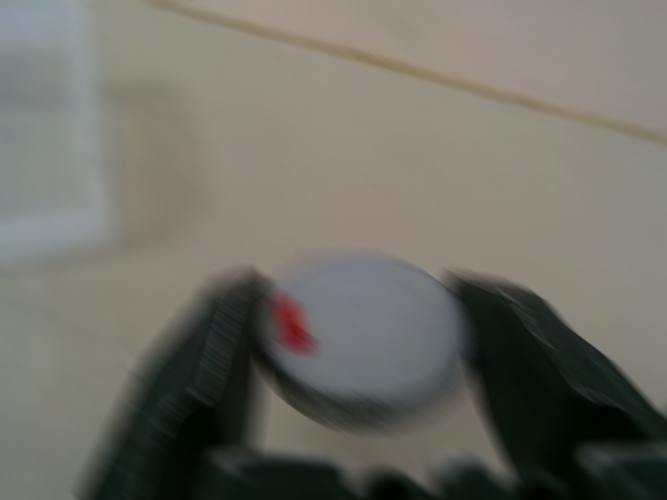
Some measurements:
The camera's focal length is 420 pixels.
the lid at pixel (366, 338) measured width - 42 mm
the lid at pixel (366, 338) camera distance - 83 mm
